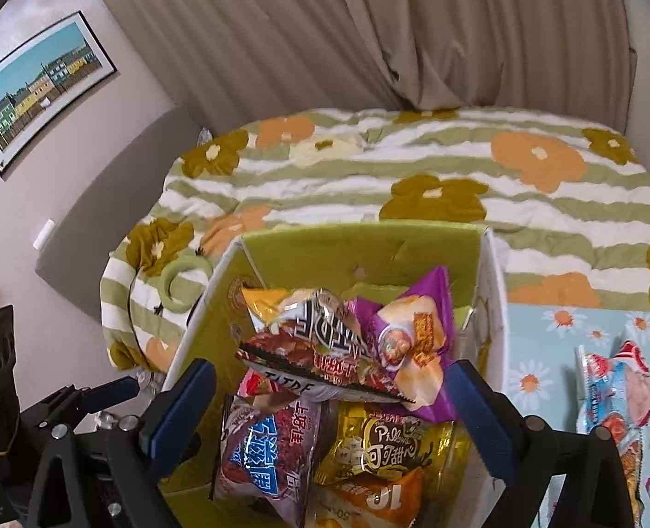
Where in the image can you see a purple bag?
[420, 328]

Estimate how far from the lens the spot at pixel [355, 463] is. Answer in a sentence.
The depth of the spot at pixel [355, 463] is 170 mm.

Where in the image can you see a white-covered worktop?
This image doesn't seem to have a white-covered worktop in it.

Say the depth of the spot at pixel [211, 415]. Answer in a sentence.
The spot at pixel [211, 415] sits 248 mm from the camera.

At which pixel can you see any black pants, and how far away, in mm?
I don't see the black pants anywhere in the frame.

